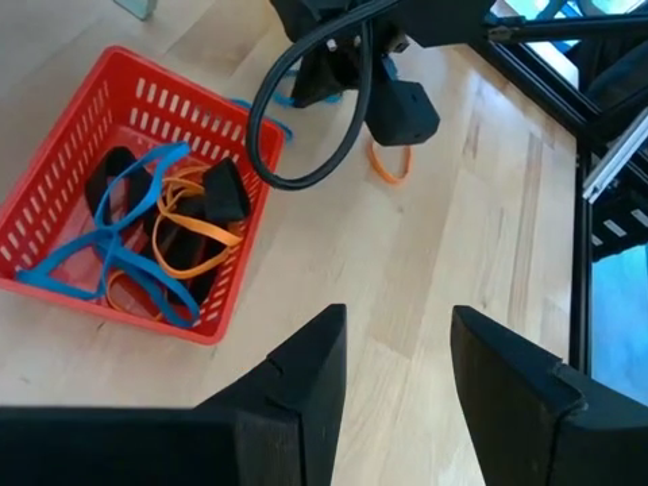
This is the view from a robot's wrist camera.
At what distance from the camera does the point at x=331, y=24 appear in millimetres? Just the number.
241
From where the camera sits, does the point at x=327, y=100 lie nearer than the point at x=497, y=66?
Yep.
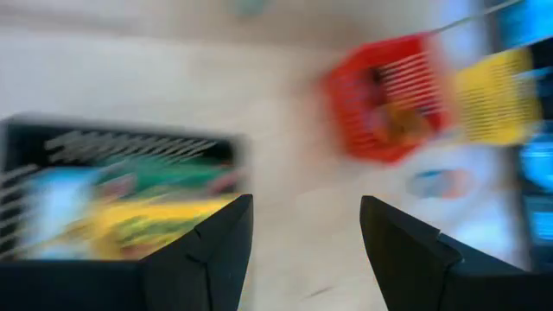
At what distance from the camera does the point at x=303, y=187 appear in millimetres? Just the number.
277
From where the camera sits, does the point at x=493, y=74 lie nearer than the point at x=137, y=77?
Nope.
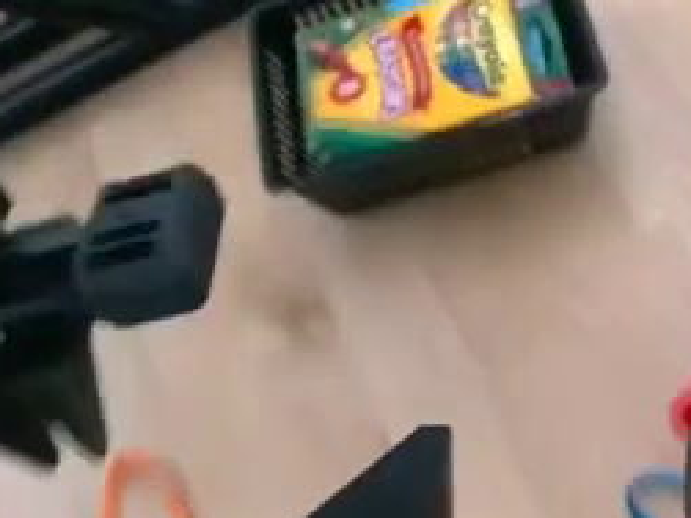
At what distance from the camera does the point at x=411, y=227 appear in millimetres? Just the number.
430
